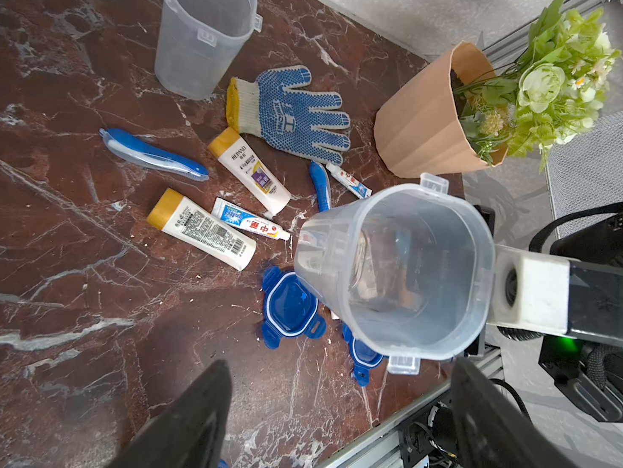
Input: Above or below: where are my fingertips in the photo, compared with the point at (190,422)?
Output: above
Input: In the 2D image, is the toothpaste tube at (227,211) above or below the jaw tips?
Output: above
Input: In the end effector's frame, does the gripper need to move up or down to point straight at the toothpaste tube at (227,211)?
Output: down
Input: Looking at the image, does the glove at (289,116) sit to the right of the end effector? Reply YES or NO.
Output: NO
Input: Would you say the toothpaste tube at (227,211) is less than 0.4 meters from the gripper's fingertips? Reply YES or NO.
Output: YES
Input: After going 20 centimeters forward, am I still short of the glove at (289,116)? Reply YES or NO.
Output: YES
